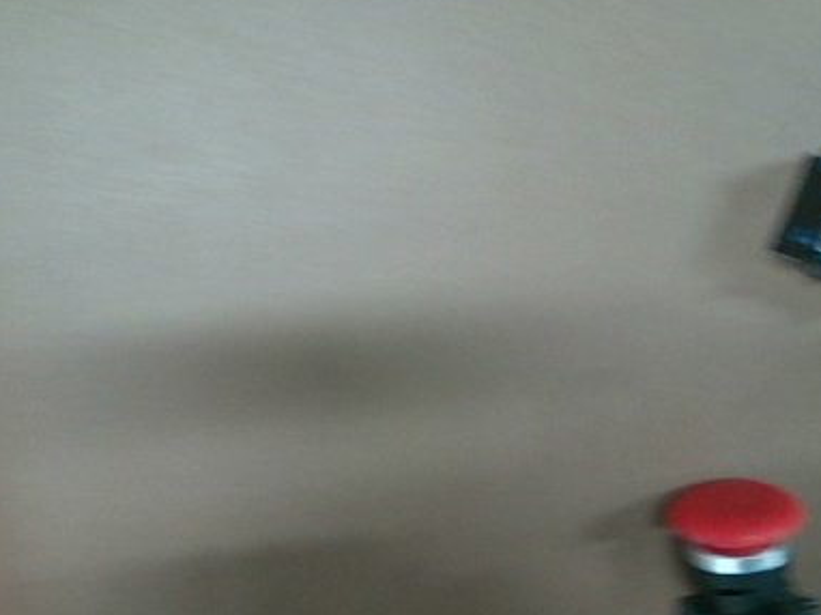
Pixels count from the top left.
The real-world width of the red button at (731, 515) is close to 1.6 inches.
